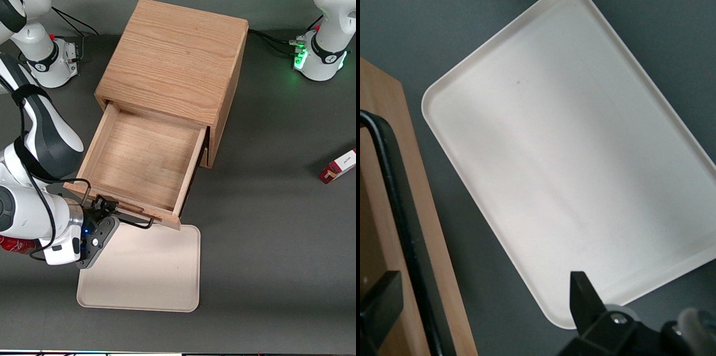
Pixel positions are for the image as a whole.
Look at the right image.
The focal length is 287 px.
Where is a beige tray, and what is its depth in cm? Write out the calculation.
Position in the image: (579, 155)
Endpoints: (502, 30), (660, 286)
Apparent size = √((660 - 502)² + (286 - 30)²) = 301 px
Real size ≈ 39.1 cm
Depth = focal length · real size / apparent size = 287 · 39.1 / 301 = 37.3 cm
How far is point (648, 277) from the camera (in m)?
0.353
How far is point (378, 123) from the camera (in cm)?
14.5
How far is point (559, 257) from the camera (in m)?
0.377
